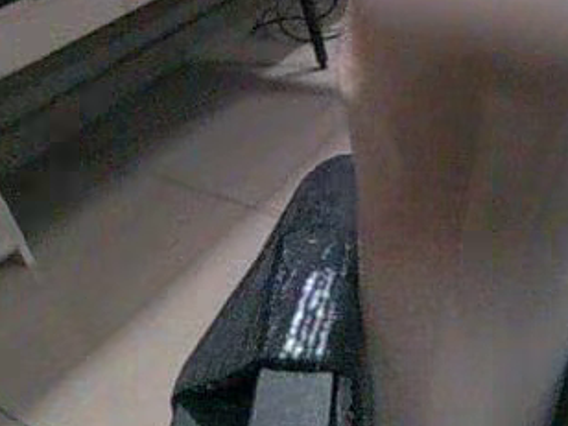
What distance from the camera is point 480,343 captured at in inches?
2.37

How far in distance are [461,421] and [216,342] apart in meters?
0.023

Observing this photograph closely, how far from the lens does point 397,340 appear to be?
6.4 centimetres

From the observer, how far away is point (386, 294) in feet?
0.203

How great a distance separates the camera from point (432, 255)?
56mm

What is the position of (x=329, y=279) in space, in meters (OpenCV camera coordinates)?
(0.004, 0.006, 0.066)

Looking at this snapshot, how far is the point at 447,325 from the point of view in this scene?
0.060 m

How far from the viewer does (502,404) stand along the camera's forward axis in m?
0.065

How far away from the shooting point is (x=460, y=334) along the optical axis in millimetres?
60

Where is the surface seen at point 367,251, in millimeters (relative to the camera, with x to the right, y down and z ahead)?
(7, 3, 61)

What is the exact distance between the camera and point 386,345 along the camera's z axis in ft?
0.216

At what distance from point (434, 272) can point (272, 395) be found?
17 millimetres

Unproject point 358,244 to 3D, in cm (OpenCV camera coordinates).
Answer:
(0.6, 0.3, 6.3)

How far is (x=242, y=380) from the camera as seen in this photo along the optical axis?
65 millimetres
